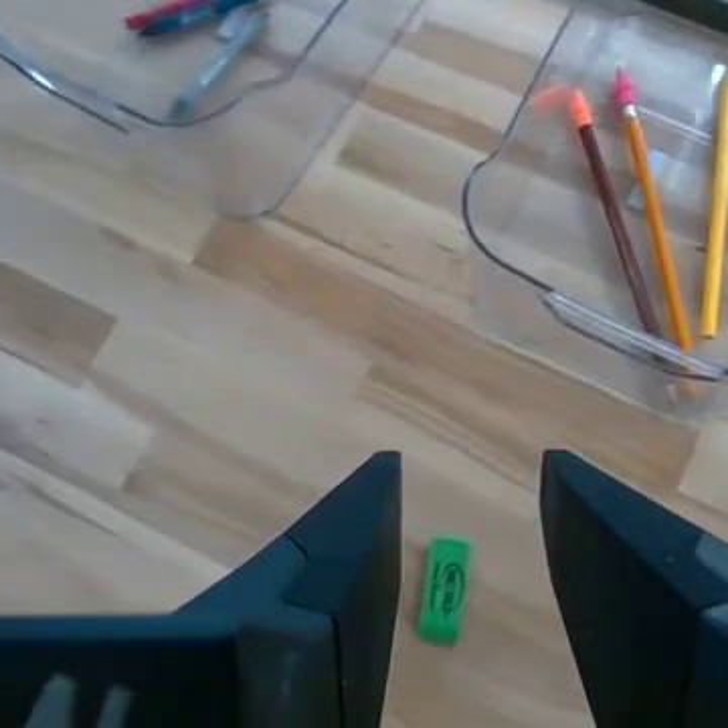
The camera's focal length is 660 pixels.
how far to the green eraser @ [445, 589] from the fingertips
~22.7 centimeters.
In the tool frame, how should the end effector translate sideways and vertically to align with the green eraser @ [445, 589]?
Right by 0.3 centimeters and down by 15.7 centimeters.
